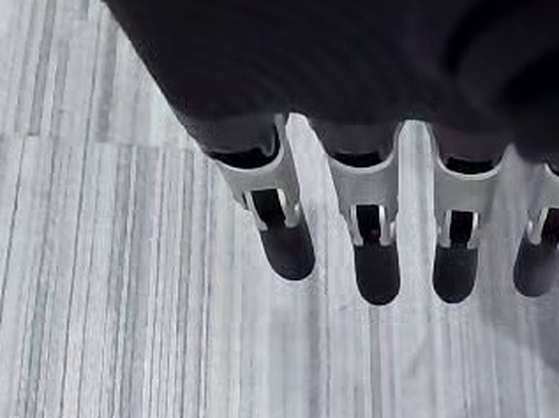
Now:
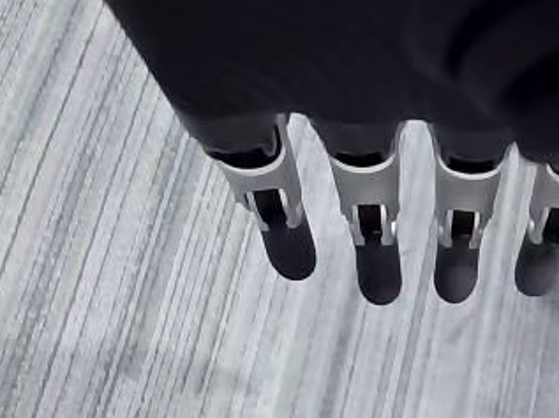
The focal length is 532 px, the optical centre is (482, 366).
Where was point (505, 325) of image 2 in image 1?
[456, 347]
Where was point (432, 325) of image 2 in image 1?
[391, 363]
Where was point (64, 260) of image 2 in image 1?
[44, 392]
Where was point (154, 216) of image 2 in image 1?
[116, 332]
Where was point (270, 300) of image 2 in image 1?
[240, 382]
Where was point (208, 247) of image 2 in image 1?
[173, 348]
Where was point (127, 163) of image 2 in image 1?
[81, 290]
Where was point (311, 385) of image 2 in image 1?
out of view
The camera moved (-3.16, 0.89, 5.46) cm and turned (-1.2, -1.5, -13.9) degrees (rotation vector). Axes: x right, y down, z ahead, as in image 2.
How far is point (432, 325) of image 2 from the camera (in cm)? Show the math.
Match in image 1: (391, 363)
Lens distortion: small
Corrected for the turn = (391, 363) rotated by (1.2, 1.5, 13.9) degrees = (410, 332)
Parallax in x = 410 - 432 = -22 px
Pixels from centre = 410 - 482 = -72 px
Depth = (focal length * move right - pixels from centre * move ahead) / parallax = (532 * (-3.16) - (-72) * 5.46) / (-22) = (-1681.12 - (-393.12)) / (-22) = -1288 / (-22) = 58.5 cm
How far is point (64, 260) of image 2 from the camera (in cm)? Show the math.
Match in image 1: (44, 392)
Lens distortion: small
Corrected for the turn = (44, 392) rotated by (1.2, 1.5, 13.9) degrees = (74, 278)
Parallax in y = 278 - 260 = 18 px
Pixels from centre = 278 - 366 = -88 px
Depth = (focal length * move down - pixels from centre * move ahead) / parallax = (532 * 0.89 - (-88) * 5.46) / 18 = (473.48 - (-480.48)) / 18 = 953.96 / 18 = 53.0 cm
